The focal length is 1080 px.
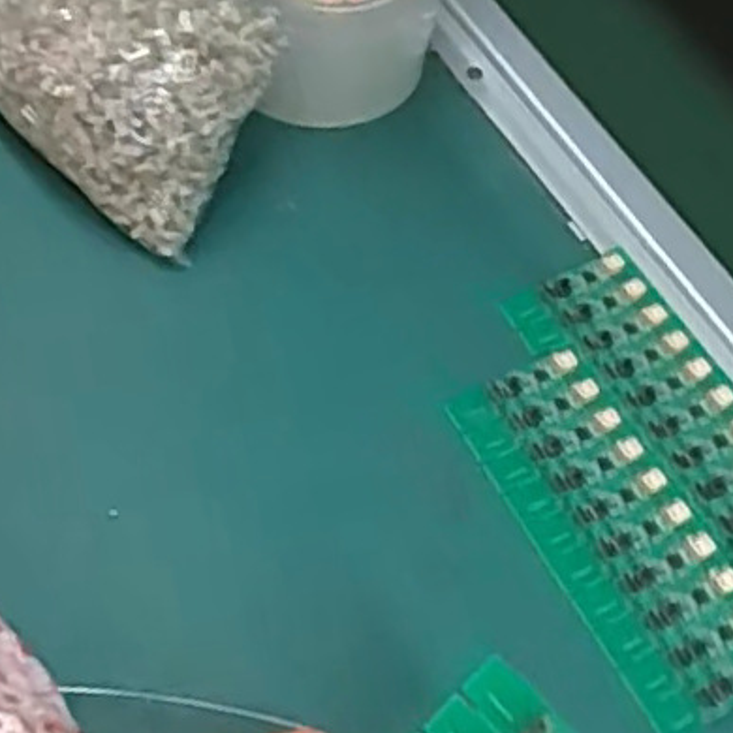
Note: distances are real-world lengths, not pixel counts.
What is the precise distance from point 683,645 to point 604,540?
4.3 cm

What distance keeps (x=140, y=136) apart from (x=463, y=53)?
0.176 m

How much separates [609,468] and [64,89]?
0.254 metres

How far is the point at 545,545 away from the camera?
40.2 centimetres

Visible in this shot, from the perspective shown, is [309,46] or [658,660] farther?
[309,46]

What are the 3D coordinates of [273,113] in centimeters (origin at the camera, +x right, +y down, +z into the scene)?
(-4.2, -11.5, 48.2)

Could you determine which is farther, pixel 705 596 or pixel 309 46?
pixel 309 46

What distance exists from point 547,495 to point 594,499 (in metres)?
0.017

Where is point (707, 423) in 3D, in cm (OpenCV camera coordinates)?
(13.1, 2.1, 43.0)

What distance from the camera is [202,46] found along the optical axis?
413 mm

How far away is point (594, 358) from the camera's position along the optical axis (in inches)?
17.34

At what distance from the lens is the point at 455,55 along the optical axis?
0.509m

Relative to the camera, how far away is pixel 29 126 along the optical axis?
1.436ft

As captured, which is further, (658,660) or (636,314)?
(636,314)

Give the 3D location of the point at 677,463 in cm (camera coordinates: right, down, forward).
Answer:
(11.7, 3.6, 42.2)

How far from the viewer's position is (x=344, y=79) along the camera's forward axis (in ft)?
1.599

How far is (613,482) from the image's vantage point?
1.360ft

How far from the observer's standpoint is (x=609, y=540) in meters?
0.404

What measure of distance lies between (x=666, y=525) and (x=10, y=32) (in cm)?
31.6

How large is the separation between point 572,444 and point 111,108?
0.218m

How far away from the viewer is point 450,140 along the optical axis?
49.4 centimetres
